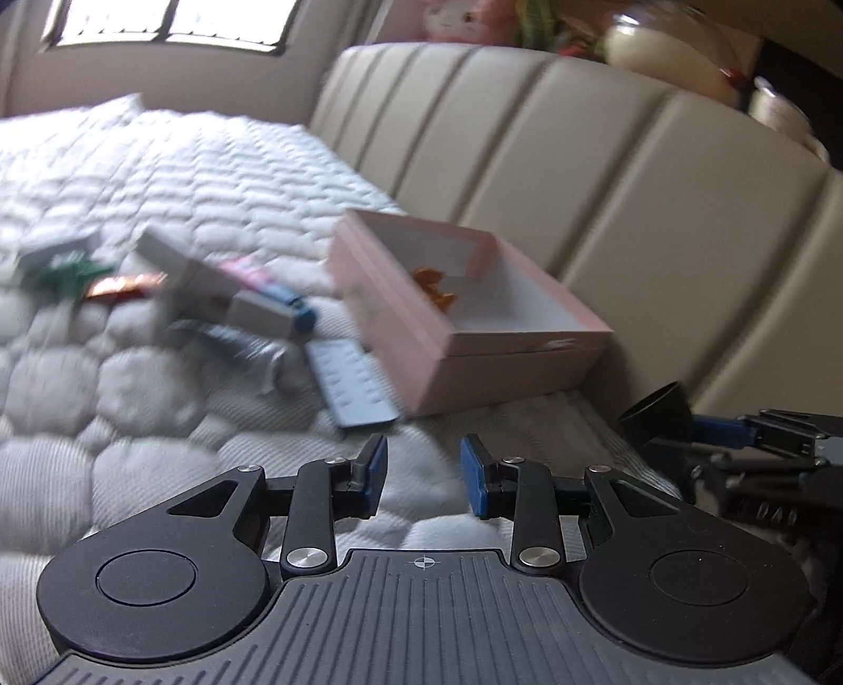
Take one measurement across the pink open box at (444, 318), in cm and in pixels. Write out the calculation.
Real size ≈ 23.9 cm
Edges: (335, 230), (539, 394)
Size in the image = sqrt((539 - 335)^2 + (394 - 230)^2) = 262 px
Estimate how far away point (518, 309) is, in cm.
43.3
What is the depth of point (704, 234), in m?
0.271
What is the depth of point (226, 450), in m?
0.184
